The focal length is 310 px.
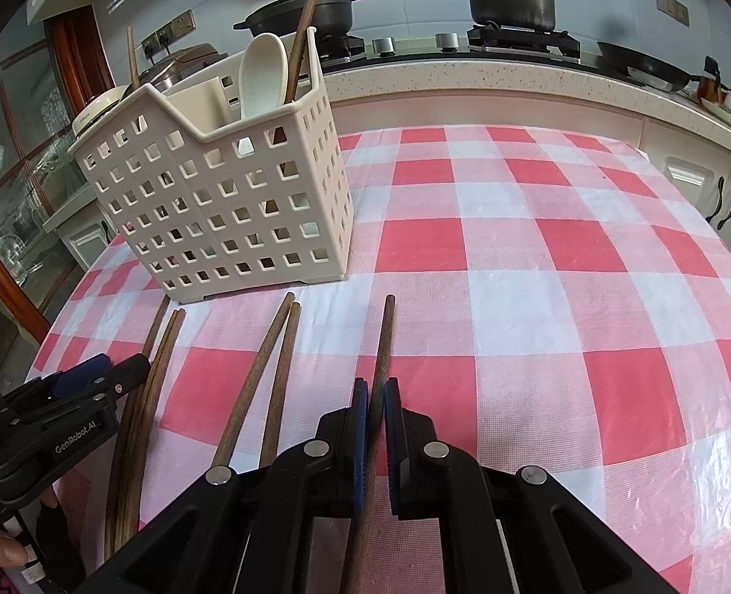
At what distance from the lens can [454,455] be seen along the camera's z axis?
6.9 cm

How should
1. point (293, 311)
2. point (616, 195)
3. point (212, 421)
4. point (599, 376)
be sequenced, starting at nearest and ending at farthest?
point (599, 376)
point (212, 421)
point (293, 311)
point (616, 195)

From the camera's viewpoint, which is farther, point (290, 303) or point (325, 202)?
point (290, 303)

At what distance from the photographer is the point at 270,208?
0.504ft

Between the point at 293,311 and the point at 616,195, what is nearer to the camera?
the point at 293,311

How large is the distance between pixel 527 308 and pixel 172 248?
0.213m

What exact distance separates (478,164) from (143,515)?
14.85 inches

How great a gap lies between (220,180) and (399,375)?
0.130 metres

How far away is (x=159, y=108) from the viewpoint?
0.103m

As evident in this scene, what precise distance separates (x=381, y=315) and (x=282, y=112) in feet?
0.369

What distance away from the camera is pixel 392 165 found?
29.9cm

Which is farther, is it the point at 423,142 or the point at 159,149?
the point at 423,142

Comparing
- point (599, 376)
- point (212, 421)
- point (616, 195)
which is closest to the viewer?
point (599, 376)

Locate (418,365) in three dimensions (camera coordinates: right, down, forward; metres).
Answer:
(0.024, 0.032, 0.141)

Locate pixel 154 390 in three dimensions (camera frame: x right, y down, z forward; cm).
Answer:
(-13.4, 5.7, 15.7)

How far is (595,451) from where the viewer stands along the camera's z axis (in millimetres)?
92

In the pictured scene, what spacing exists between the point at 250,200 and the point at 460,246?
0.129 meters

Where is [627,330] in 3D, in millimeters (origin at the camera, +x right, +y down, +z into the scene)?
(141, 16, 124)

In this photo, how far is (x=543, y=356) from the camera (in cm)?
12.9

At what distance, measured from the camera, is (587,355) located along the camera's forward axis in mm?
123

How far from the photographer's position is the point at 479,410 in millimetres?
120

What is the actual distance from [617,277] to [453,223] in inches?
4.75

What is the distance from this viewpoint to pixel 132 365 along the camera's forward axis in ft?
0.500
